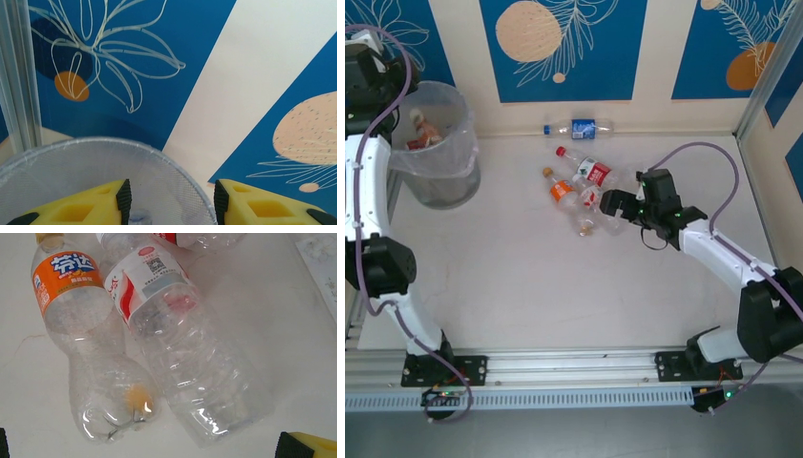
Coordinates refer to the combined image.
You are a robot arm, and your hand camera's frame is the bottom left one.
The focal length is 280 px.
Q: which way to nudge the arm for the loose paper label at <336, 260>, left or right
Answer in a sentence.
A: To reach the loose paper label at <336, 260>, the hand has to go right.
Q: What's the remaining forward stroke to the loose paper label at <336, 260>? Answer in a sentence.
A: The axial distance from the jaws to the loose paper label at <336, 260> is 14.1 centimeters.
